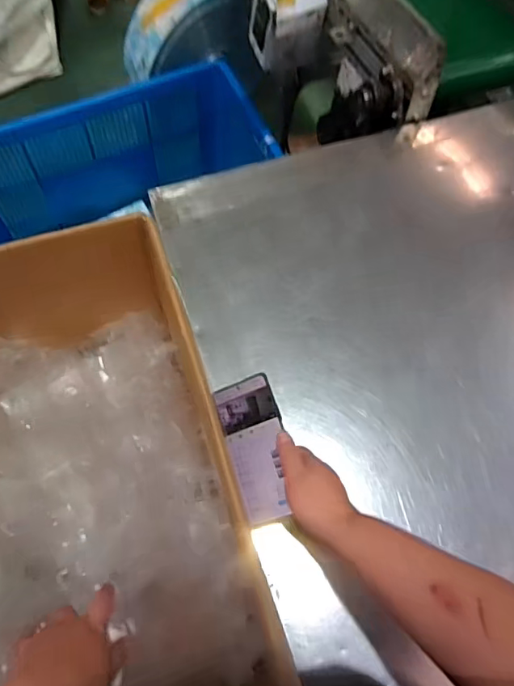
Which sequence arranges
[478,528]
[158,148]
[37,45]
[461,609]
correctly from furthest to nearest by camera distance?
[37,45] → [158,148] → [478,528] → [461,609]

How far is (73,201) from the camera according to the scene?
1.462 meters

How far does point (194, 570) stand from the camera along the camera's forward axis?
60.3 centimetres

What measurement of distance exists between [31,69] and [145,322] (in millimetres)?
1628

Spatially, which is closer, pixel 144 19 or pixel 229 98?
pixel 229 98

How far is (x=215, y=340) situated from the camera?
66.7 cm

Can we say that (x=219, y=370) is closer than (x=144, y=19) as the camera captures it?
Yes

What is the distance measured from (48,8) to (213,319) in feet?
5.996

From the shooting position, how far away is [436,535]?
23.88 inches

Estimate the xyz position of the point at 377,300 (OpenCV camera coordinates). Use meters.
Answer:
(0.154, -0.058, 0.702)

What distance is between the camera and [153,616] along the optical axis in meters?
0.567

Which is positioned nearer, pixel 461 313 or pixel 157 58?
pixel 461 313

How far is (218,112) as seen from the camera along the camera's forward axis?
1.355 metres

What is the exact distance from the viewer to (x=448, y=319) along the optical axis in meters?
0.708

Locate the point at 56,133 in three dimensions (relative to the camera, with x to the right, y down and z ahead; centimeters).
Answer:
(-53.3, -55.7, 129.8)

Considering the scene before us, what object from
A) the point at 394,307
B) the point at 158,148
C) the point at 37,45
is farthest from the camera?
the point at 37,45

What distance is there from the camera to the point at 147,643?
1.814 feet

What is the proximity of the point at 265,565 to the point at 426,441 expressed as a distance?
0.239m

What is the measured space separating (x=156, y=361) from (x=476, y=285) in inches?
18.04

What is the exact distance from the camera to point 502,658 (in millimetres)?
364

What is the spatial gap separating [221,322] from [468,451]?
33.1 cm

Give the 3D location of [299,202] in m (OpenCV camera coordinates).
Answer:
(0.059, -0.207, 0.763)

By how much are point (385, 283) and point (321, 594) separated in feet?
1.265
